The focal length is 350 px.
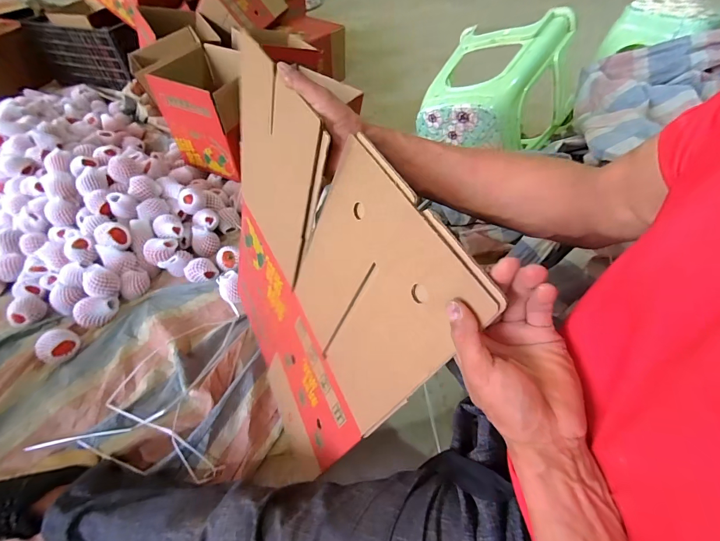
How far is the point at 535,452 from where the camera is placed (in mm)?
253

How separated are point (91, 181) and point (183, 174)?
0.250 m

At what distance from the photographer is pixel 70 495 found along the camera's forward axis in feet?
1.840

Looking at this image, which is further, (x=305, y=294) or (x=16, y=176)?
(x=16, y=176)

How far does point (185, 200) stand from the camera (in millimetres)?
1020

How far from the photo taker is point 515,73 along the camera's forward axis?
3.398 feet

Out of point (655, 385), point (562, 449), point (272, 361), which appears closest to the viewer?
point (655, 385)

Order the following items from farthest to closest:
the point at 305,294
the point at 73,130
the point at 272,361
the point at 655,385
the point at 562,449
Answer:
the point at 73,130, the point at 272,361, the point at 305,294, the point at 562,449, the point at 655,385

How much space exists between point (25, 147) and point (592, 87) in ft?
6.322

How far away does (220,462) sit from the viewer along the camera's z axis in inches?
26.20

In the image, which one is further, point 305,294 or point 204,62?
point 204,62

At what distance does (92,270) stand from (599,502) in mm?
1081

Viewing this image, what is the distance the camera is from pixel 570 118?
51.69 inches

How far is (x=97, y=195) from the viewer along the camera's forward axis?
3.256 feet

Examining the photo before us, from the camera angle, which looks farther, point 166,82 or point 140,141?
point 140,141

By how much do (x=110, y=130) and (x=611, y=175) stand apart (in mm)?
1682

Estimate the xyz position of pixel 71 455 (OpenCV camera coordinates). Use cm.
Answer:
(-53.4, 34.2, 64.8)

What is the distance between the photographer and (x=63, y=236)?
0.965 m

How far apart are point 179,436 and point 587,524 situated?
685mm

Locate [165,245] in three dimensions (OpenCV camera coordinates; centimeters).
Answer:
(-53.3, -6.8, 95.9)

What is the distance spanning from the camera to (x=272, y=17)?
1726 mm

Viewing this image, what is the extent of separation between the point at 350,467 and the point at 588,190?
1.441 feet

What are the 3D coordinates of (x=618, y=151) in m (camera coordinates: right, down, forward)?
(0.636, -0.293, 0.859)
